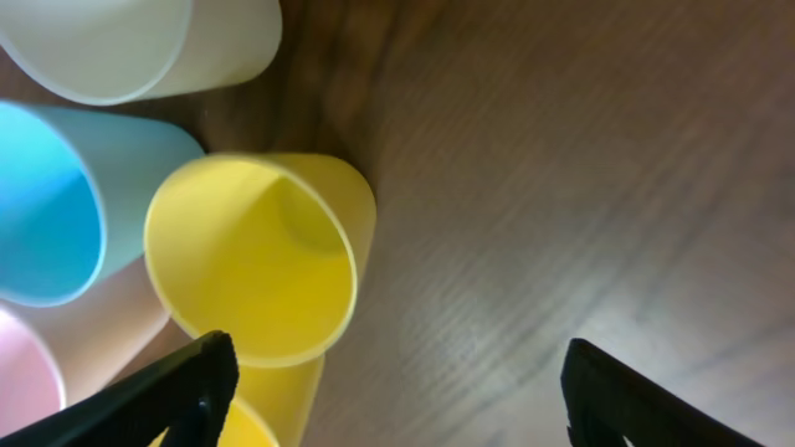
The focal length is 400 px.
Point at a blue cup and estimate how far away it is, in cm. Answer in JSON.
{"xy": [87, 160], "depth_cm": 14.0}
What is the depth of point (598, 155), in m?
0.18
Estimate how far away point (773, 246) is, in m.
0.18
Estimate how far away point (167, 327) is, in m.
0.25
